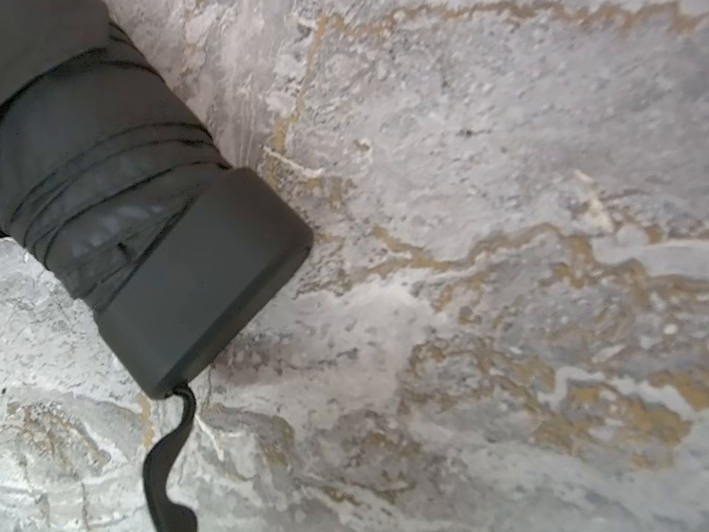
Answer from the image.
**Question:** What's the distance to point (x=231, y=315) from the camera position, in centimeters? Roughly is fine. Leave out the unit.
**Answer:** 11

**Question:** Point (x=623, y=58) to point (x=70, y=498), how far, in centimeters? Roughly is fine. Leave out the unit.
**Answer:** 17

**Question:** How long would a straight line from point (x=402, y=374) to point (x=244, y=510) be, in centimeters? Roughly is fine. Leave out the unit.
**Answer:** 5

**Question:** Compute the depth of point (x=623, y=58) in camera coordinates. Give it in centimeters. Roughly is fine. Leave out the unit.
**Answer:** 13

